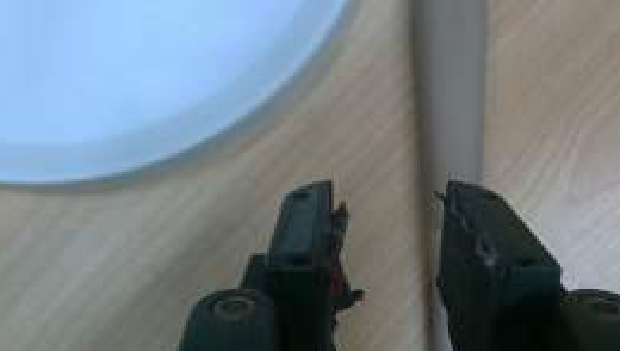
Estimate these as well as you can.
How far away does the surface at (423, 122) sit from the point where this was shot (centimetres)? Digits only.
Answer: 16.8
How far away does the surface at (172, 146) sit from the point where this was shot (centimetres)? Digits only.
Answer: 16.4
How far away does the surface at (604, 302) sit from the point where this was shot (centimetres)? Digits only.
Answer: 6.8
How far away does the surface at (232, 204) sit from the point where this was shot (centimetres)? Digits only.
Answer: 17.0
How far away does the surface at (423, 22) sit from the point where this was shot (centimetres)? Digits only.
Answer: 17.3
